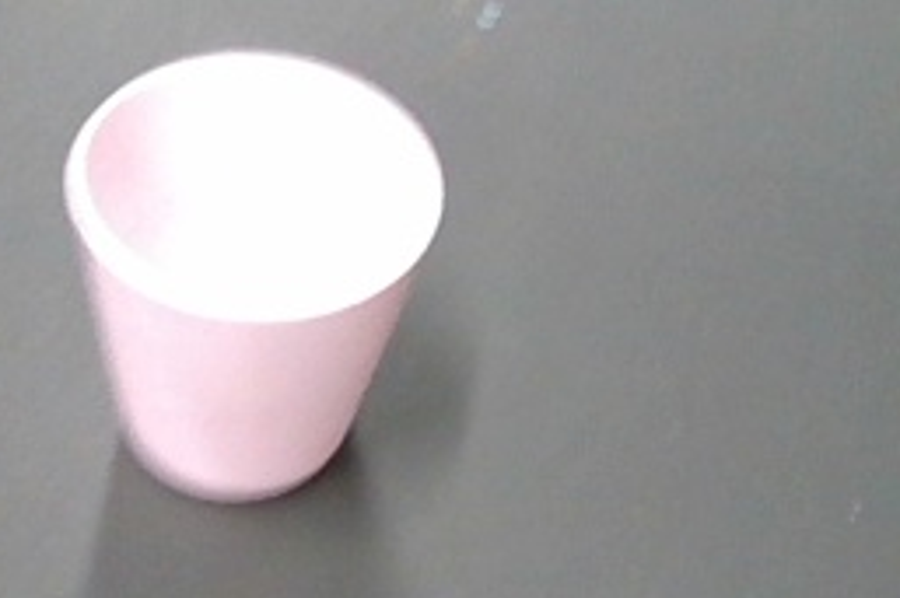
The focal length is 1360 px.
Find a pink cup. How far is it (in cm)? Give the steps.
Position in the image: (250, 271)
Opposite edges: (140, 457), (308, 61)
Size in the image = sqrt((308 - 140)**2 + (457 - 61)**2) = 430 px
True size ~ 9.9 cm
Depth = focal length * true size / size in the image = 1360 * 9.9 / 430 = 31.3 cm
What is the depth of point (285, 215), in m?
0.317
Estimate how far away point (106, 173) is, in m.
0.286
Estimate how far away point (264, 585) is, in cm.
31.6
